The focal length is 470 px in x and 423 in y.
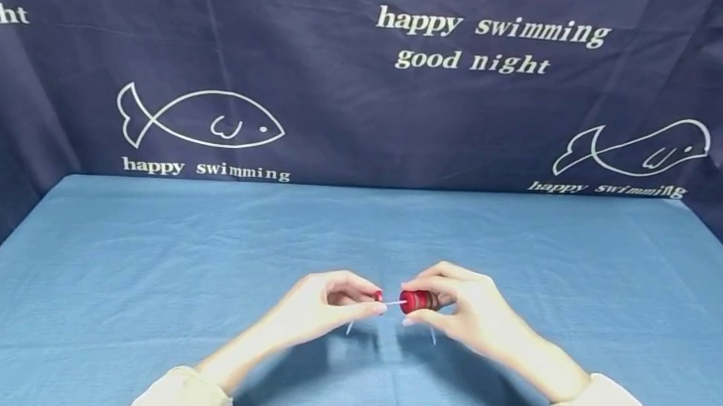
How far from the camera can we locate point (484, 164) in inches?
27.48

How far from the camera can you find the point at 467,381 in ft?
1.568

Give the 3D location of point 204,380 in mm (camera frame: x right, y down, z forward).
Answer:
(-125, 158, 369)

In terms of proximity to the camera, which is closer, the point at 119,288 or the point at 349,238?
the point at 119,288

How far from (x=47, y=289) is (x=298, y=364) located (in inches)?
12.67

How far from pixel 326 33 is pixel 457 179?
12.26 inches

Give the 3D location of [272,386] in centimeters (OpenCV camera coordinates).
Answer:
(-9.0, 20.6, 46.6)

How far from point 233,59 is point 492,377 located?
51.8 cm

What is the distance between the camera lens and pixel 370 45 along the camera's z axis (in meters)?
0.555

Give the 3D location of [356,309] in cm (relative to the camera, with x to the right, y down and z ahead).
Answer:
(-0.5, 11.2, 43.8)

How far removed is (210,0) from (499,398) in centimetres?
57.4

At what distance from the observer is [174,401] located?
0.357 m

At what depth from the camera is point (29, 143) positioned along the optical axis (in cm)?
67.1

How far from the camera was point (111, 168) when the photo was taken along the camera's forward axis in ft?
2.418

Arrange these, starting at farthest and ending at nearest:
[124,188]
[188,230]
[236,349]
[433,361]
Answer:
[124,188]
[188,230]
[433,361]
[236,349]

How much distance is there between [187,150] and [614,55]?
58.9 centimetres

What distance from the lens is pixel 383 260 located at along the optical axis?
2.011 ft

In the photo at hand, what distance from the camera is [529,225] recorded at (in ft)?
2.288

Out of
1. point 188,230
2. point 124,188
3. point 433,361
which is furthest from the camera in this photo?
point 124,188

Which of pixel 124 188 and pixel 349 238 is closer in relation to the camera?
pixel 349 238

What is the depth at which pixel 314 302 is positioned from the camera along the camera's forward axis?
42.6 cm

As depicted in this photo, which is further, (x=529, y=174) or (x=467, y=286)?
(x=529, y=174)

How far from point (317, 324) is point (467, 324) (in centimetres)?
13.4
